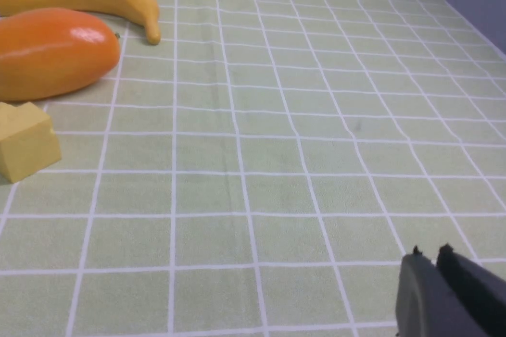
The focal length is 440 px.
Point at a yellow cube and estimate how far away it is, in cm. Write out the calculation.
Pixel: (17, 141)
Endpoints: (2, 102), (32, 174)
Size in pixels = sqrt((32 - 2)^2 + (174 - 102)^2) = 78 px
True size ≈ 4.8 cm
Depth = focal length * true size / size in pixels = 440 * 4.8 / 78 = 27.1 cm
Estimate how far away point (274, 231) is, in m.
0.276
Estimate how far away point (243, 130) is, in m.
0.350
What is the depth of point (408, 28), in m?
0.542
